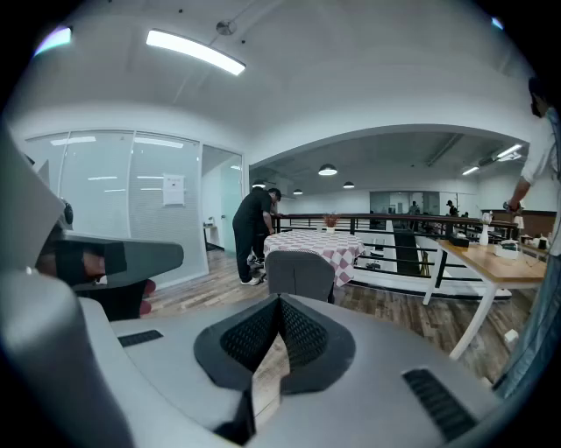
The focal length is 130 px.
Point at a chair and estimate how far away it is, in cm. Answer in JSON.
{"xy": [300, 273], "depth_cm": 70.9}
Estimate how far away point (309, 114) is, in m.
1.787
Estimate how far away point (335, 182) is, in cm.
588.6
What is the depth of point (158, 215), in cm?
151.2
